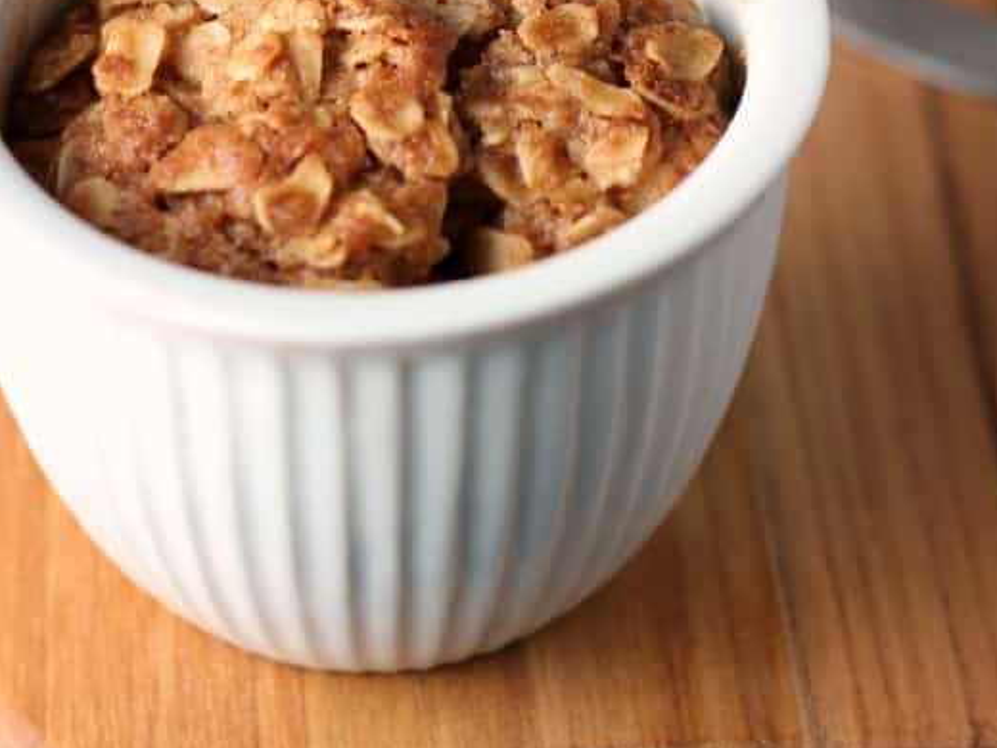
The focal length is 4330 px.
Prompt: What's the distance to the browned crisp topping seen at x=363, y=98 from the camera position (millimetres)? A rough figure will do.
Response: 431

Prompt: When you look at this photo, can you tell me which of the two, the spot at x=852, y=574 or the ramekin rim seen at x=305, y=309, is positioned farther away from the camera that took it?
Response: spot at x=852, y=574

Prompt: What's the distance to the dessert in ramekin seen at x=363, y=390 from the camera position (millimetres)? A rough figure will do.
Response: 406

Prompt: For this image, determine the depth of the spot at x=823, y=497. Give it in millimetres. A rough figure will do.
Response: 473

